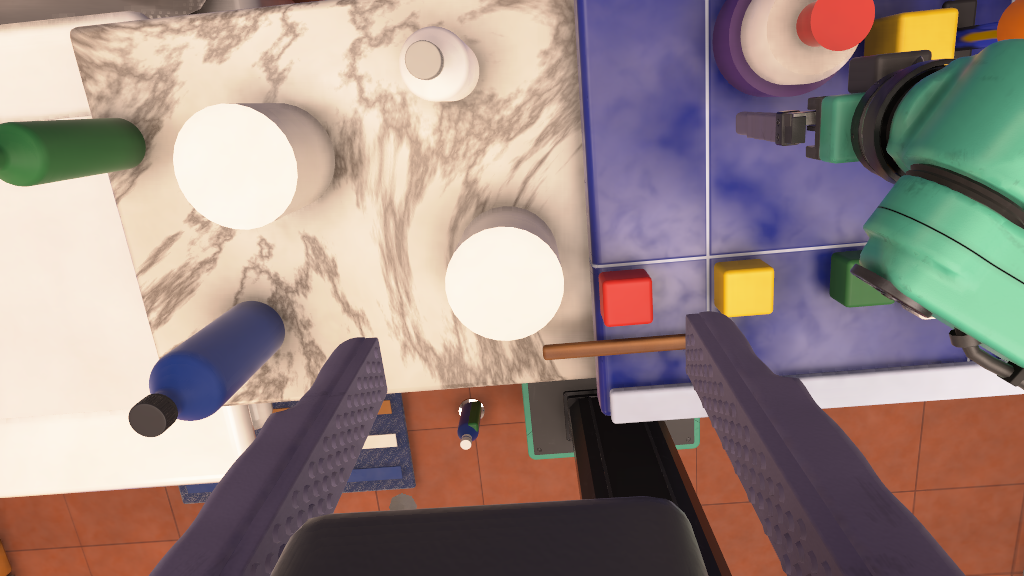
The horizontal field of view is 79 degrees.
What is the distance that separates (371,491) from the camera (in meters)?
1.76

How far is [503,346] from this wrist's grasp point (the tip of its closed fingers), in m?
0.56

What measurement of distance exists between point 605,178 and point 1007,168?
0.39 metres

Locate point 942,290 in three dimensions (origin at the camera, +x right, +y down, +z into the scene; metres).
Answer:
(0.193, 0.001, 0.279)

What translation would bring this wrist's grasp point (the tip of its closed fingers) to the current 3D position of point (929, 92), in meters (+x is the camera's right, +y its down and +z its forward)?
(0.205, -0.116, 0.147)

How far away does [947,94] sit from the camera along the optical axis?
29.9 centimetres

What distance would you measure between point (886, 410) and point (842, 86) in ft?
4.47

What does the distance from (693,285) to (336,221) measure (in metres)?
0.39

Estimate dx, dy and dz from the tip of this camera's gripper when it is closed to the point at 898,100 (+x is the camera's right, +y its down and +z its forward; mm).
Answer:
(203, -119, 168)

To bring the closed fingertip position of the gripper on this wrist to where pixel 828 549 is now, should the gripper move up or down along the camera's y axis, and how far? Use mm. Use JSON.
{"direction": "down", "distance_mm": 17}

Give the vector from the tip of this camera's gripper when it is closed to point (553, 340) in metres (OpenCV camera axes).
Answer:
(0.043, 0.043, 0.556)

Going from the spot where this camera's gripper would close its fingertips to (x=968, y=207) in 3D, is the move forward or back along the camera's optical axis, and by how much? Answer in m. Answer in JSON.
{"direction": "forward", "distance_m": 0.101}

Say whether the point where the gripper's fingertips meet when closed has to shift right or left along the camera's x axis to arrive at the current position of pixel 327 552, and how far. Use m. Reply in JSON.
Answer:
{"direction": "left", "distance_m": 0.019}

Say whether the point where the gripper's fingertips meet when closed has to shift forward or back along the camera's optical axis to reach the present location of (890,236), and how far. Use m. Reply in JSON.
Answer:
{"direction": "forward", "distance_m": 0.119}

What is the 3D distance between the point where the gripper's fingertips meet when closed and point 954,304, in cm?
22.3

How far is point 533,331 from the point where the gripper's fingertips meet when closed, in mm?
431

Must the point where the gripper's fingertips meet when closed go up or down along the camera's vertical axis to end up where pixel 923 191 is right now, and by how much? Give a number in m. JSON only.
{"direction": "up", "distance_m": 0.061}

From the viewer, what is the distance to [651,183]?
0.63 metres

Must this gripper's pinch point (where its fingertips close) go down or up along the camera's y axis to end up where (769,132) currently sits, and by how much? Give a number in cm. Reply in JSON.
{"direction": "up", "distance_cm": 12.6}

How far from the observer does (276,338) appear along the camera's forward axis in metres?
0.70
